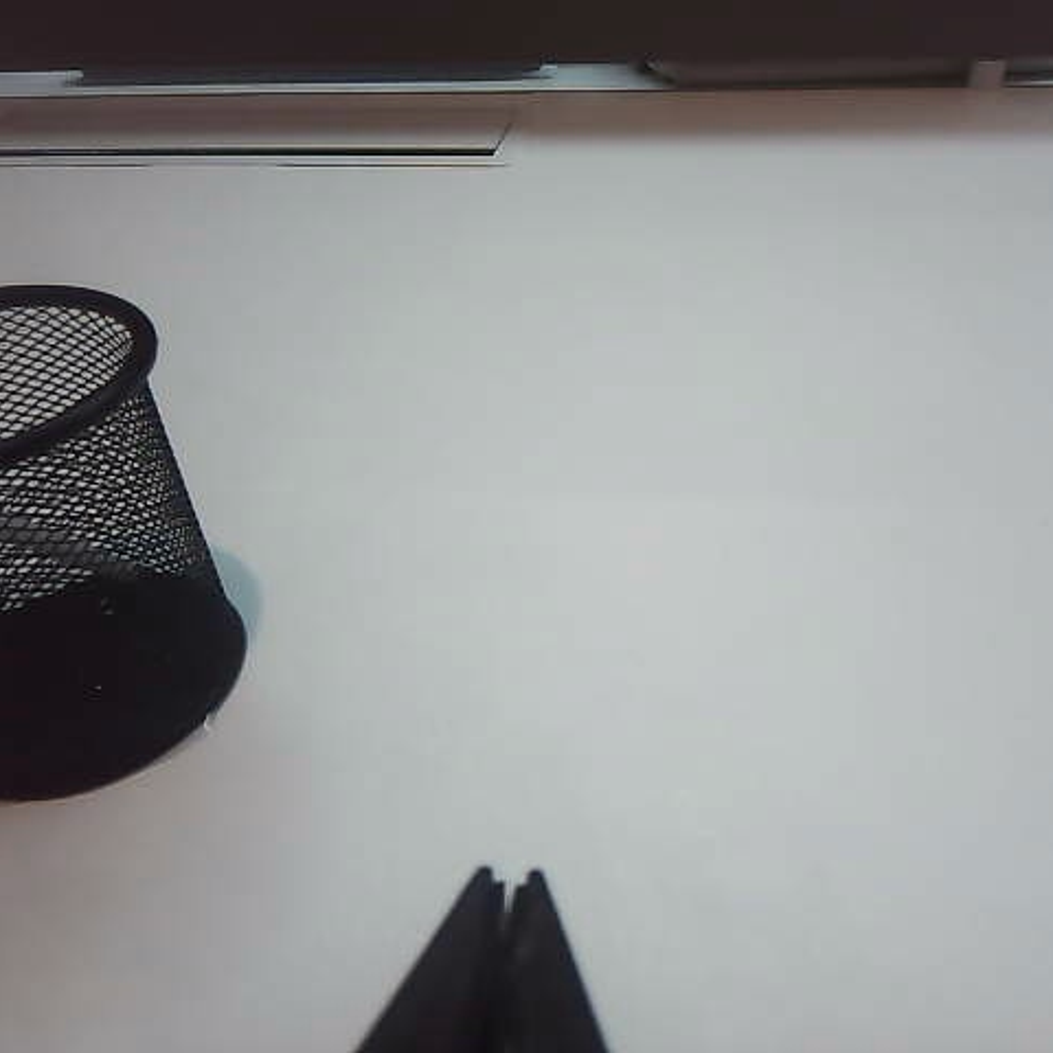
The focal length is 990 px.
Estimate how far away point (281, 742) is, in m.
0.262
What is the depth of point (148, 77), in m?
0.775
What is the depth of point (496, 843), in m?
0.235
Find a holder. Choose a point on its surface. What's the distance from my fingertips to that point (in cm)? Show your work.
Where the fingertips would meet: pixel (511, 911), depth ≈ 9.6 cm
Holder: pixel (34, 551), depth ≈ 23.2 cm
Ahead = object depth − fingertip depth = 23.2 − 9.6 = 13.6 cm
Right of the fingertips ≈ -12.3 cm
Down from the fingertips ≈ -3.1 cm
Distance = √(ahead² + right² + down²) = √(13.6² + (-12.3)² + (-3.1)²) = 18.6 cm
